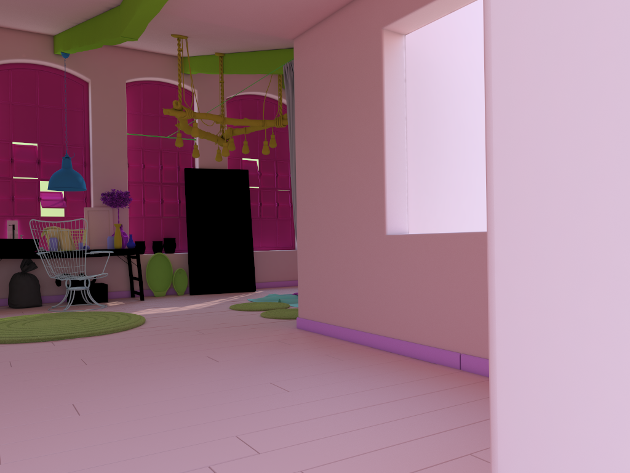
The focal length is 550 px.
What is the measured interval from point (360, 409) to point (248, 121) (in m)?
4.80

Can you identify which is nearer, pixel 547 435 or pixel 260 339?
pixel 547 435

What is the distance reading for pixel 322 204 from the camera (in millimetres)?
5135

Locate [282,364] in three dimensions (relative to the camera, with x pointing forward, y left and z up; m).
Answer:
(3.95, 0.23, -0.88)

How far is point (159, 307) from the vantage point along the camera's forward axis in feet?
24.8

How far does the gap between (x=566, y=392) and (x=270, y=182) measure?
10.2 m

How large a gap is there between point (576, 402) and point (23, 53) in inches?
372

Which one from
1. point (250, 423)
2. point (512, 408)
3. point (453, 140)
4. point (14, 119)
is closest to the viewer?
point (512, 408)

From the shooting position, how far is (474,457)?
87.3 inches

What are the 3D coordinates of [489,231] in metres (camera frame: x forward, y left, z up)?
(0.71, -0.23, 0.01)

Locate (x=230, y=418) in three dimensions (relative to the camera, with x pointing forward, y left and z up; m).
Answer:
(2.76, 0.43, -0.89)

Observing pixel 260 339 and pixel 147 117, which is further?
pixel 147 117

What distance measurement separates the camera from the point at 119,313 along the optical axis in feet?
21.5

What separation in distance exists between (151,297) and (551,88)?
887 centimetres

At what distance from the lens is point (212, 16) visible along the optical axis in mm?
4935

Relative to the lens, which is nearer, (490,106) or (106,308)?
(490,106)

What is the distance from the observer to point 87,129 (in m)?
8.89

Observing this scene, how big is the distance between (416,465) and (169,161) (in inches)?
330

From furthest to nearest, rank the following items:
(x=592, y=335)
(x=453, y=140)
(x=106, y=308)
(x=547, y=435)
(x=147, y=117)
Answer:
1. (x=147, y=117)
2. (x=106, y=308)
3. (x=453, y=140)
4. (x=547, y=435)
5. (x=592, y=335)

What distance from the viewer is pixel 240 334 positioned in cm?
527

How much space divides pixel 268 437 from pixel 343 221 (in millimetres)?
2633

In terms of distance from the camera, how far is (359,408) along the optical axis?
2.88 m

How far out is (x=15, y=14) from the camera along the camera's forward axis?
6296 mm
